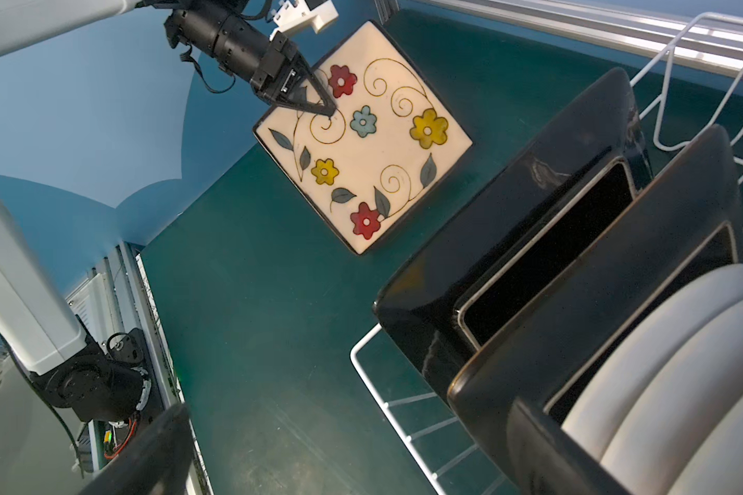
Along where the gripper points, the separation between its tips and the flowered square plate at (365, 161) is 37.4 cm.
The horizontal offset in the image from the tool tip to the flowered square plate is 3.5 cm to the right.
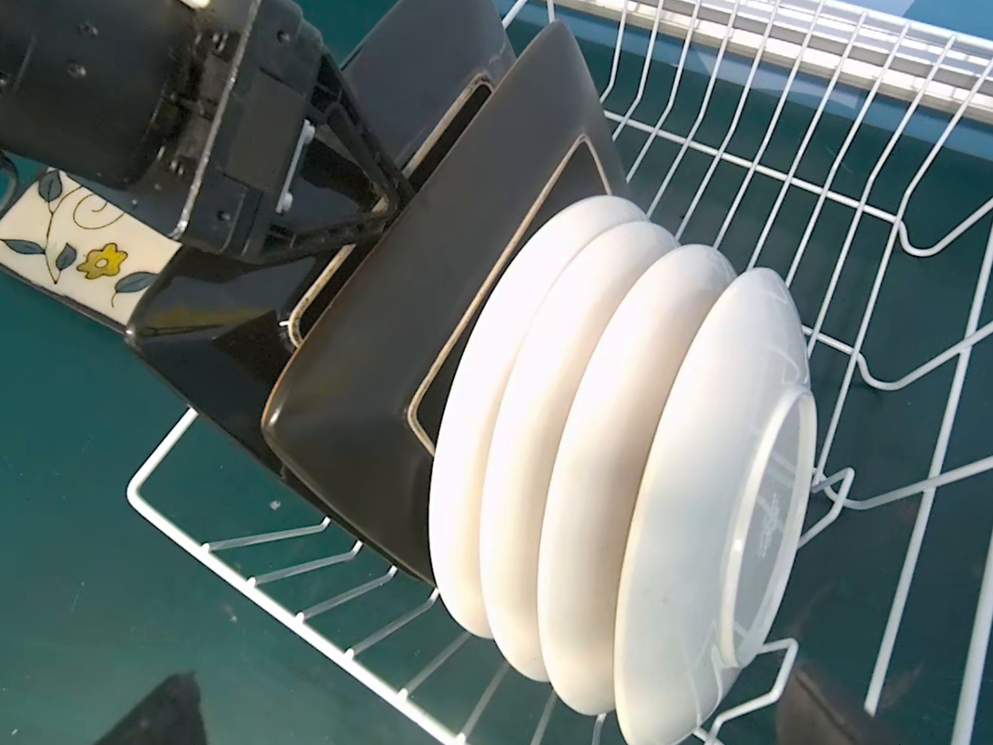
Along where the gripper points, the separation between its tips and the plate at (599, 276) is 16.0 cm.
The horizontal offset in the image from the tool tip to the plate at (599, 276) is 4.9 cm to the right.
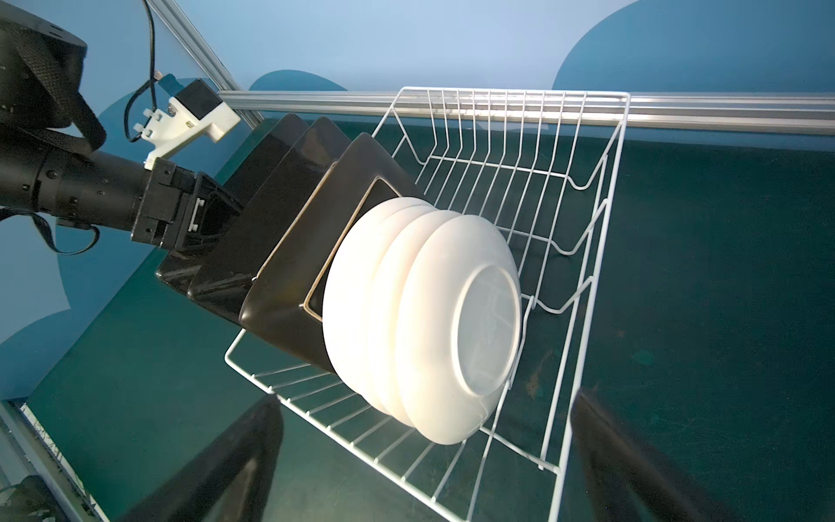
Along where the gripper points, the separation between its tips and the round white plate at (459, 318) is 12.4 cm.
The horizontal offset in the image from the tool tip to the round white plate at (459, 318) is 3.5 cm to the right.
